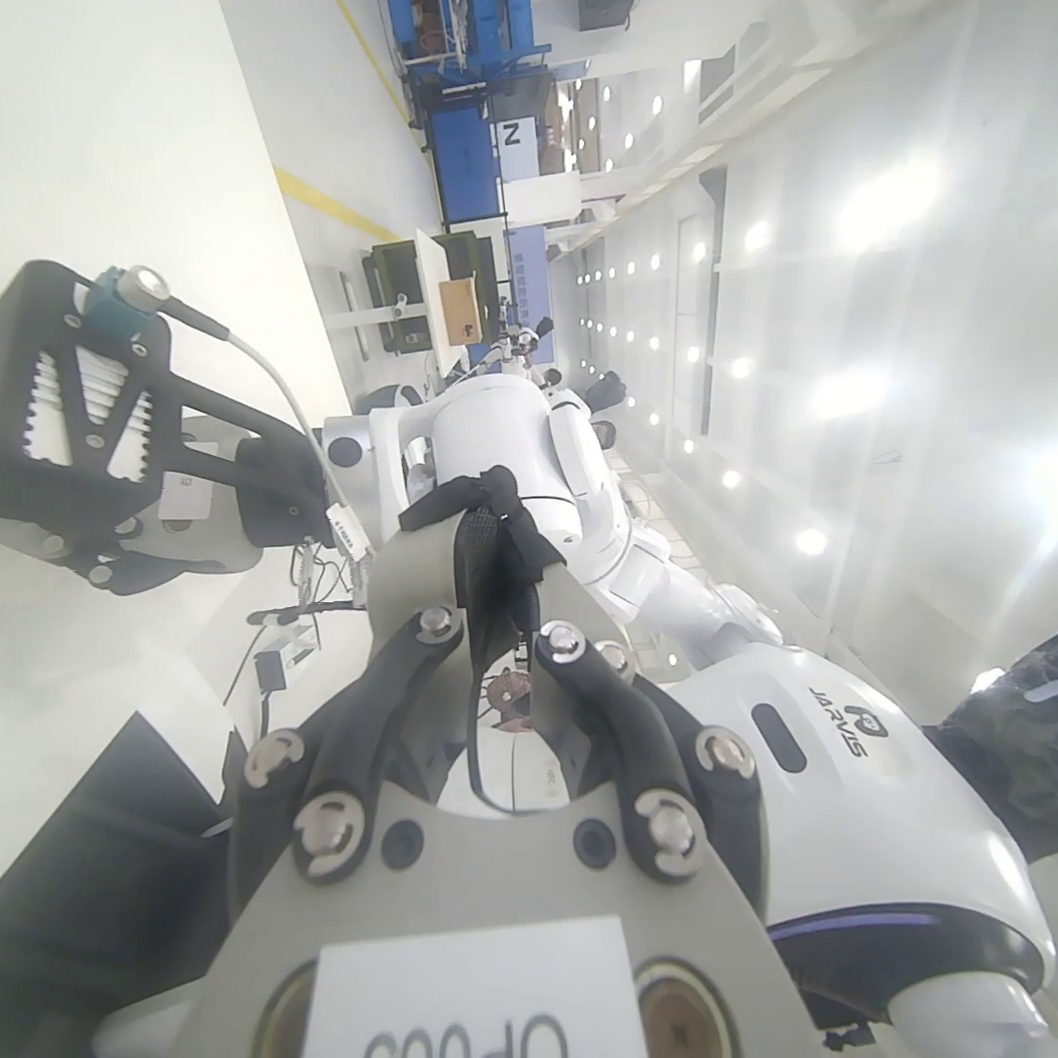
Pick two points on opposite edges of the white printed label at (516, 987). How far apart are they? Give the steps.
Actual size ≈ 3.3 cm
Endpoints: (315, 987), (633, 987)
Size in pixels = 633 − 315 = 318 px
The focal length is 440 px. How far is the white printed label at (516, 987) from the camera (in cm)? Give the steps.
Distance from the camera = focal length × actual size / size in pixels = 440 × 3.3 / 318 = 4.6 cm
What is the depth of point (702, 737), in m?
0.074
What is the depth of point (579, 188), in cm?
633.1
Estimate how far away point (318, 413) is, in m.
0.618
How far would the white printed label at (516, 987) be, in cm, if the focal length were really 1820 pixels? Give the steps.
Distance from the camera = focal length × actual size / size in pixels = 1820 × 3.3 / 318 = 18.9 cm
